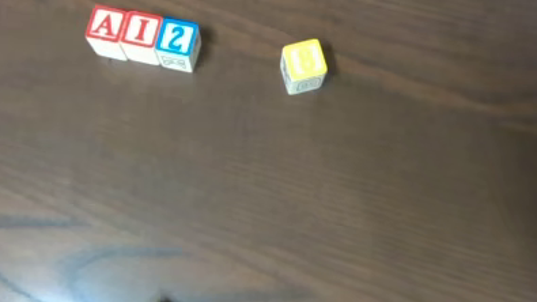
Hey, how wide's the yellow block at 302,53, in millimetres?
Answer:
29 mm
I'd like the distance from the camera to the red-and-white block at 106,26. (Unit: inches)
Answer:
14 in
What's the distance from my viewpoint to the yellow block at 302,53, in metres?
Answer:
0.35 m
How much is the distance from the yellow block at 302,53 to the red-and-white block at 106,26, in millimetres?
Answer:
162 mm
